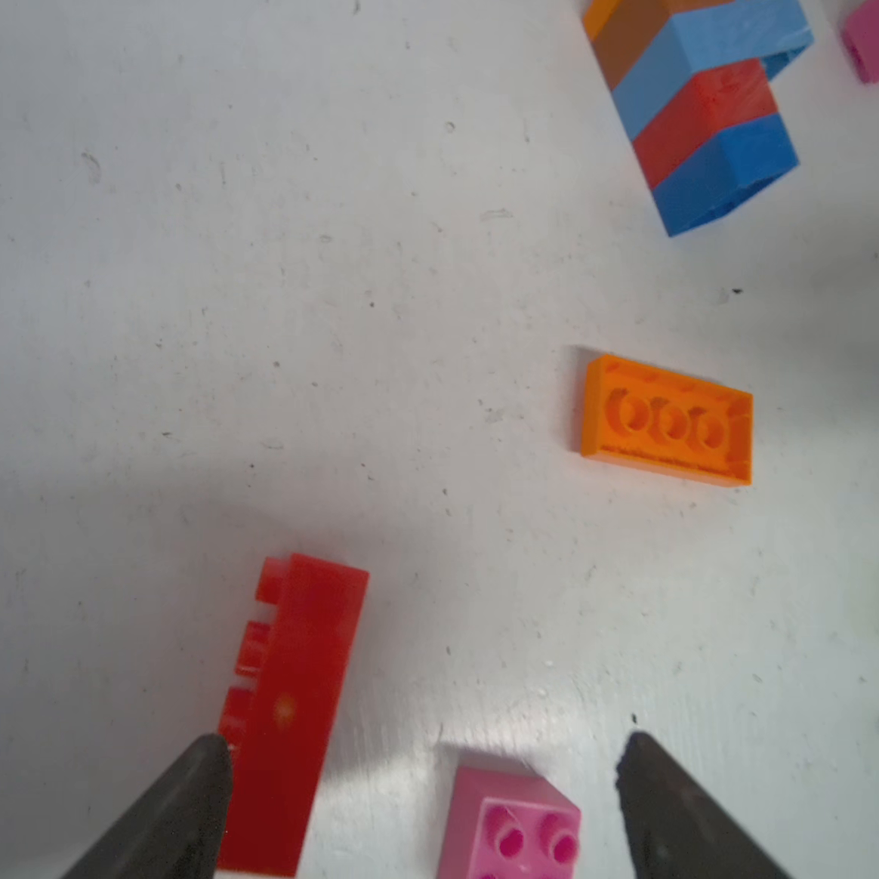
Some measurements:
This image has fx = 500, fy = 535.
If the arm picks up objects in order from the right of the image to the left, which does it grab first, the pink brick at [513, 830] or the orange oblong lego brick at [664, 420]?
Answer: The orange oblong lego brick
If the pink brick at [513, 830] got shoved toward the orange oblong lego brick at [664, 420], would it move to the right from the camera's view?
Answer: Yes
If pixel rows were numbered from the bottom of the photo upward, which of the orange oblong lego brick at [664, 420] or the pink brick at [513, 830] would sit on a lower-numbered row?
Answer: The pink brick
